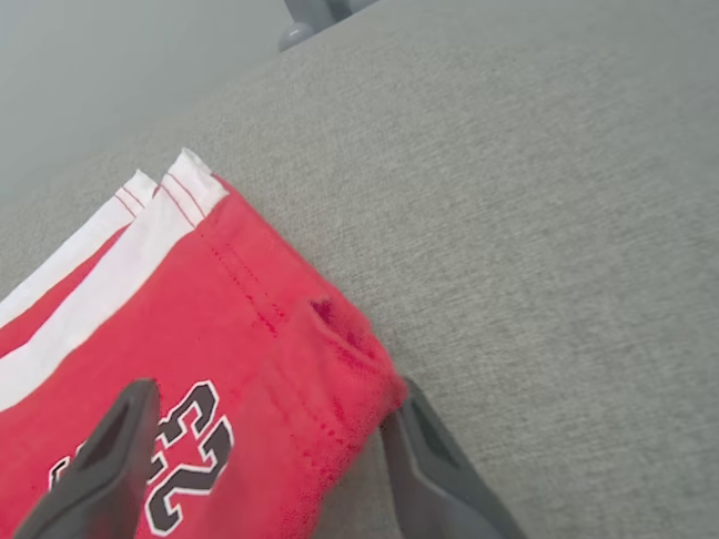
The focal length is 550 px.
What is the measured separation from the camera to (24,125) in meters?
0.53

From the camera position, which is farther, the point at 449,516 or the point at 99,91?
the point at 99,91

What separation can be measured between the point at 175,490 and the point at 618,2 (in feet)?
0.64

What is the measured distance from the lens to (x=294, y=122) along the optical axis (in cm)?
22.8

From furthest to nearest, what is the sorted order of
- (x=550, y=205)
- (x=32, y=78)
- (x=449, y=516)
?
(x=32, y=78) → (x=550, y=205) → (x=449, y=516)

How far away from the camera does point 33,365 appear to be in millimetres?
175

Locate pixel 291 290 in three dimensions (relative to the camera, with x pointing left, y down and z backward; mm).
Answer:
(19, 6, -153)

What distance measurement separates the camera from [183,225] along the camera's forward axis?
18.3 cm

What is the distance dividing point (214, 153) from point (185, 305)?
0.10m

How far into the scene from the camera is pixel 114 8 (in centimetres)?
48.0

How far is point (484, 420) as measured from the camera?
0.13 m

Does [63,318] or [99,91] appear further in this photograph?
[99,91]

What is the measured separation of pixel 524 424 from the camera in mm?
126

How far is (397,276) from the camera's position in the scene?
0.16 metres

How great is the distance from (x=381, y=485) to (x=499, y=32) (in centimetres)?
15.9

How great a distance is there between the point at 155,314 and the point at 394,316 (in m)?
0.07

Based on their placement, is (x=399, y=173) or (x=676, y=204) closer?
(x=676, y=204)

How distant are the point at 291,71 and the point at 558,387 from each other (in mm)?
188

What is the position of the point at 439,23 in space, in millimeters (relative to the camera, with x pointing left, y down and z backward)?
(-29, -92, -227)

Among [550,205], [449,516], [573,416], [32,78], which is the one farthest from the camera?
[32,78]

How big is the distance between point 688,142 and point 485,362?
2.94 inches

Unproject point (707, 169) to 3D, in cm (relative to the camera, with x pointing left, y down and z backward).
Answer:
(-8.1, -2.3, -14.7)

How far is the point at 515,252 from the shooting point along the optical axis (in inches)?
6.01
